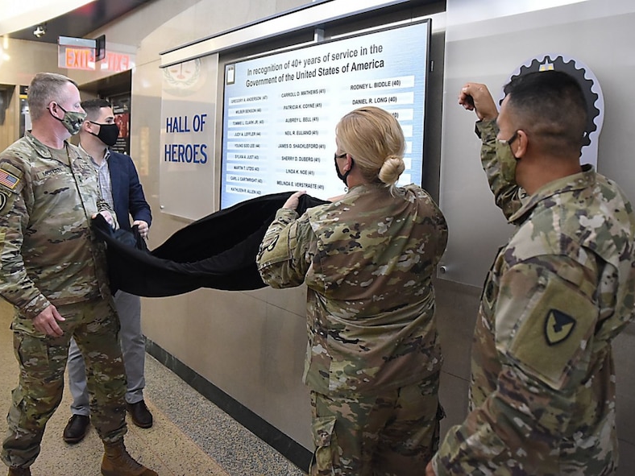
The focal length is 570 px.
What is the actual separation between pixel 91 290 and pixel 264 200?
2.68 feet

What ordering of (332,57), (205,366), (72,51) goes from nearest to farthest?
(332,57)
(205,366)
(72,51)

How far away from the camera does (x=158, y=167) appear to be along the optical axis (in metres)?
4.20

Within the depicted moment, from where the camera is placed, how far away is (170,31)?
3967mm

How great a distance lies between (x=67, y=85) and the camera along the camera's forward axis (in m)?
2.33

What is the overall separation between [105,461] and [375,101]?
1.99 metres

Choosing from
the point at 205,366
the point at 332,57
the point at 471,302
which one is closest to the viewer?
the point at 471,302

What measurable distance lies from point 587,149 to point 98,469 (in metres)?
2.48

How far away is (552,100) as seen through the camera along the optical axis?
1.18 meters

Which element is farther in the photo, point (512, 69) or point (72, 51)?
point (72, 51)

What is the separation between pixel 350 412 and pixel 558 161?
3.01 feet

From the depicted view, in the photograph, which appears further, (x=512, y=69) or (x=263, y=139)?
(x=263, y=139)

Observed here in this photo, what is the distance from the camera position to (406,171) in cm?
212

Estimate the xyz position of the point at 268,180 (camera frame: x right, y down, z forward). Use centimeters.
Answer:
(-25, -29, 288)

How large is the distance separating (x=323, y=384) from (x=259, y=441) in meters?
1.48

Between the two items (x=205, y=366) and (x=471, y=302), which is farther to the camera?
(x=205, y=366)

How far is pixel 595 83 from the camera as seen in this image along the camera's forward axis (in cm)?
159

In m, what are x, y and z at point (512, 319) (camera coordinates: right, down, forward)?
(0.37, 0.16, 1.10)

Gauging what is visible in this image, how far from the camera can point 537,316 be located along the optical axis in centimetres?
106

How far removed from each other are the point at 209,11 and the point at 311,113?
1.41 meters

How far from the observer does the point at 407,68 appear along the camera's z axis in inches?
82.5

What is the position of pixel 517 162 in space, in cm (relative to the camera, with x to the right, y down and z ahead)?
(44, -17, 126)

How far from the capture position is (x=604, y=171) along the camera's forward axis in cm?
161
